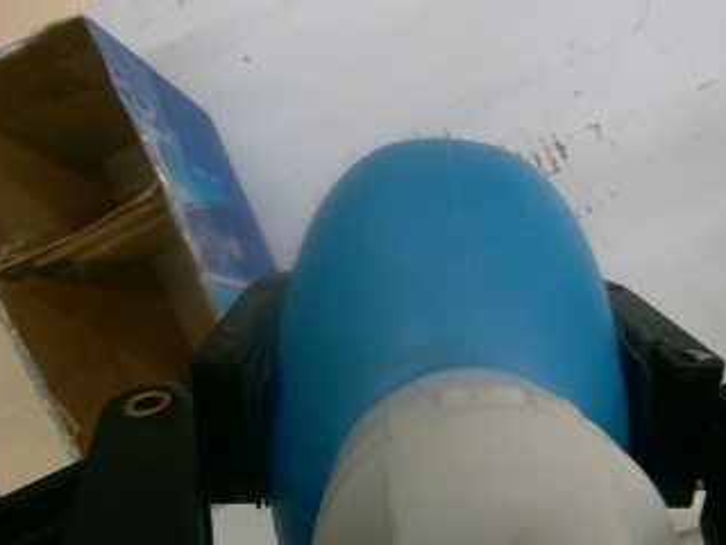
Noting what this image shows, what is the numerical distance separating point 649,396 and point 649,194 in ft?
1.261

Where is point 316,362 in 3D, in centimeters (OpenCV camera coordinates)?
(-0.7, 1.4, 7.9)

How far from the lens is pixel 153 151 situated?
24.3 centimetres

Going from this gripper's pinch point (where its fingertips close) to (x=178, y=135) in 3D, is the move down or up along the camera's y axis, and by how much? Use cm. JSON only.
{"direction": "up", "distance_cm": 8.9}

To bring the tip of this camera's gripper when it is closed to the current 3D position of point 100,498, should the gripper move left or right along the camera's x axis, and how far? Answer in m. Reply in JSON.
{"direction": "left", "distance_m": 0.044}

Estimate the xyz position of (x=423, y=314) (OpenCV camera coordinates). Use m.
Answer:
(0.009, 0.006, 0.075)

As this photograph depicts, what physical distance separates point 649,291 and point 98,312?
0.418m

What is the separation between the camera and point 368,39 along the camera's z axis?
40.1 cm

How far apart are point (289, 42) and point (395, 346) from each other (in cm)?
39.0

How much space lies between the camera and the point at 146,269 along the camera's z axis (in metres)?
0.396

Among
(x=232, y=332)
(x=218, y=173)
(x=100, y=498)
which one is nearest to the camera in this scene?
(x=100, y=498)

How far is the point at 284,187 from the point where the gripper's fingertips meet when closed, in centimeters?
31.5

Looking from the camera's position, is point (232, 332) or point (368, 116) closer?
point (232, 332)

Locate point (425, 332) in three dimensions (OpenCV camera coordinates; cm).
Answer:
(0.9, 0.9, 7.3)

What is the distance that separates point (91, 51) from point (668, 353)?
30.8 cm

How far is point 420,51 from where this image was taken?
1.312 ft

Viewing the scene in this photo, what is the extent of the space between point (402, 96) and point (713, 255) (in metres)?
0.293

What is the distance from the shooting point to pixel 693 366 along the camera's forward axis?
7.2 centimetres

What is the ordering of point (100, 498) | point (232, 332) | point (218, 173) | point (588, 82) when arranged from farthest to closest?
point (588, 82) > point (218, 173) > point (232, 332) > point (100, 498)

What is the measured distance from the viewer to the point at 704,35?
1.284 feet

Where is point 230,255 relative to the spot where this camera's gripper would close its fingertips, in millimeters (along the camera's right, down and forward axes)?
(-93, -18, 183)

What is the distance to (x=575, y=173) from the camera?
1.313ft

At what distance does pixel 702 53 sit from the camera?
39.2cm

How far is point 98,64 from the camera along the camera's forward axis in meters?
0.287

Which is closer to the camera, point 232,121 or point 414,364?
point 414,364

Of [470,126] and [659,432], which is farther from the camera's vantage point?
[470,126]

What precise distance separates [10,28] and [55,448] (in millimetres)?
360
